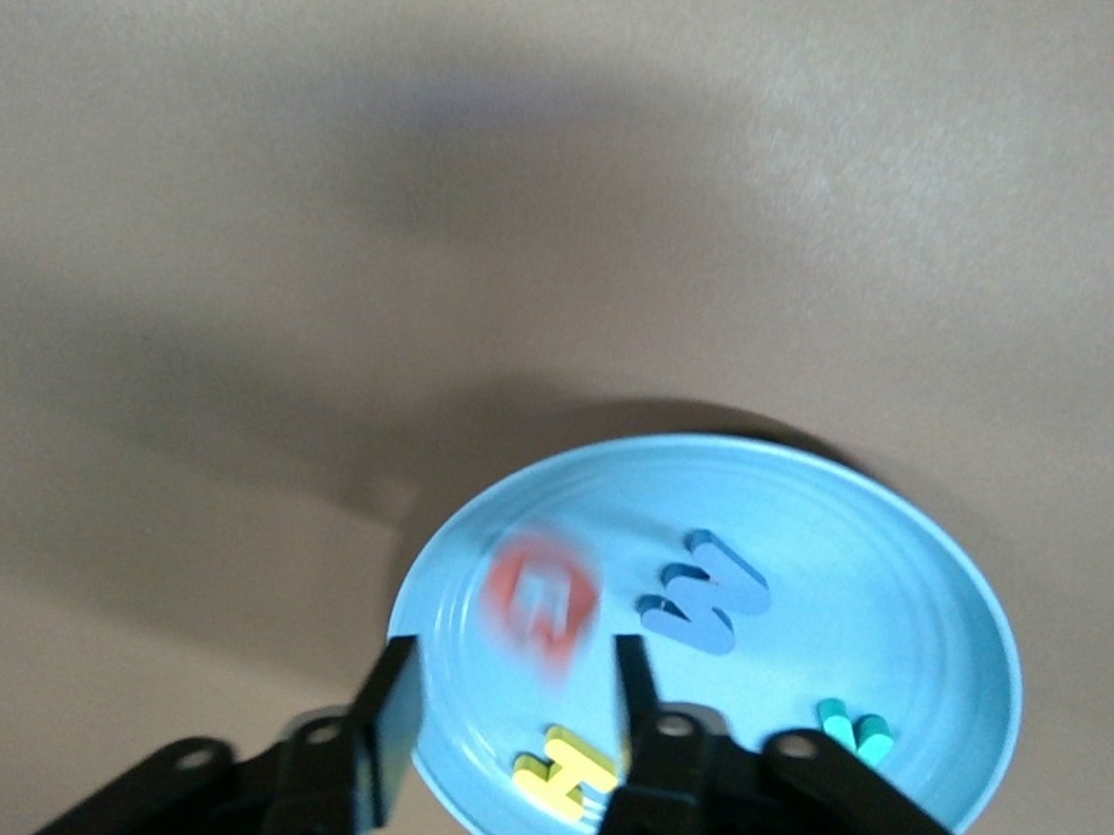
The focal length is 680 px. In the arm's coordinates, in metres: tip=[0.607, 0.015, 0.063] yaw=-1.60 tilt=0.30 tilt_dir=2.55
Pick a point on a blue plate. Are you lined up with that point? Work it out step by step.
Blue plate: at (883, 621)
Spot straight below the gripper: (555, 537)
Offset right in the image: about 0.105 m
Offset up in the image: about -0.023 m
Image right, in the arm's axes = (cos(yaw), sin(yaw)) = (cos(-1.60), sin(-1.60)) = (-0.029, -1.000)
Image up, in the arm's axes = (-sin(yaw), cos(yaw)) = (1.000, -0.029)
Move = offset right * image right + offset up * image up = 0.105 * (-0.029, -1.000) + (-0.023) * (1.000, -0.029) = (-0.026, -0.104) m
Goal = tip + move = (0.607, 0.015) + (-0.026, -0.104) = (0.581, -0.089) m
Length of the move = sqrt((-0.026)^2 + (-0.104)^2) = 0.107 m
Lined up (within 0.02 m)? 0.107 >= 0.02, so no
